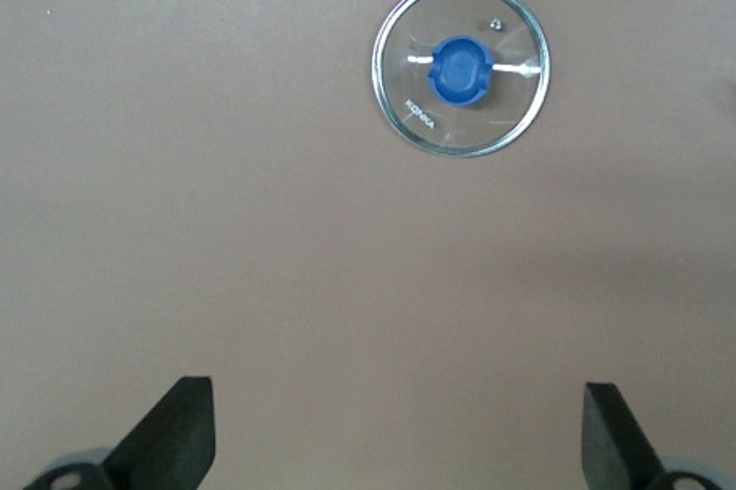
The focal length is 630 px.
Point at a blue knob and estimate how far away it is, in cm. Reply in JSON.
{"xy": [460, 73], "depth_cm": 55.9}
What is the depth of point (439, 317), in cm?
66.4
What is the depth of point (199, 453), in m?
0.143
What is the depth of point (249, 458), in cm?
69.7
